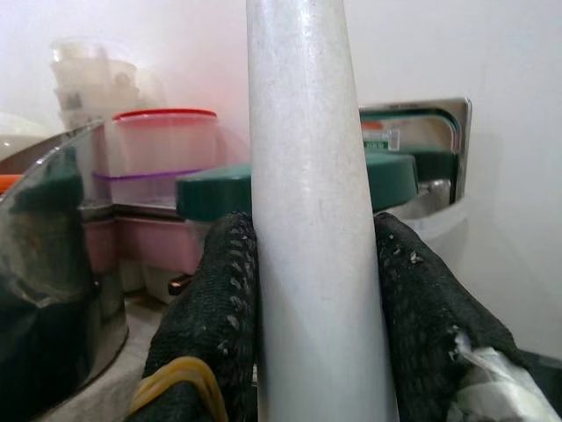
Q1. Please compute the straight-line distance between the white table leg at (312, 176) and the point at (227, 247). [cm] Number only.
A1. 2.5

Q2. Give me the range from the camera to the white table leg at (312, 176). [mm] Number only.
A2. 82

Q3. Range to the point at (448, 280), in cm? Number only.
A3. 6.3

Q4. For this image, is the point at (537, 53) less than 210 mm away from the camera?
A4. Nope.

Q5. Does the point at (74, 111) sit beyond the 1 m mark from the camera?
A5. Nope.

